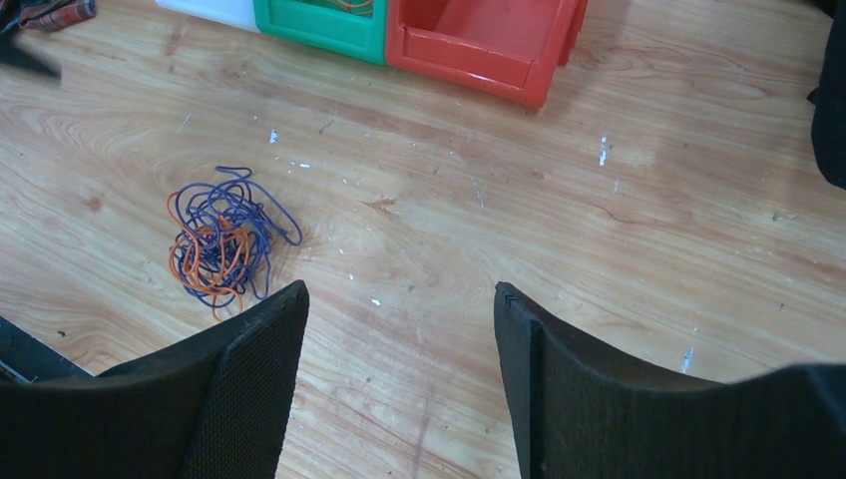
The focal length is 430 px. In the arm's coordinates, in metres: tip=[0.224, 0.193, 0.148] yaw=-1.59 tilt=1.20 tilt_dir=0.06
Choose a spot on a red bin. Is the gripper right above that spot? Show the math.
Red bin: pixel (501, 37)
Spot straight below the gripper: (452, 335)
Gap right in the picture ≈ 0.045 m
Gap up in the picture ≈ 0.225 m
Picture right, in the arm's axes = (cos(yaw), sin(yaw)) = (cos(-1.59), sin(-1.59)) = (-0.019, -1.000)
Picture up, in the arm's axes = (-sin(yaw), cos(yaw)) = (1.000, -0.019)
Move = gap right × picture right + gap up × picture up = 0.045 × (-0.019, -1.000) + 0.225 × (1.000, -0.019) = (0.224, -0.049) m
Target = tip + move = (0.224, 0.193) + (0.224, -0.049) = (0.448, 0.144) m
Distance to move = √(0.224² + (-0.049)²) = 0.229 m
Lined up (within 0.02 m)? 0.229 ≥ 0.02, so no
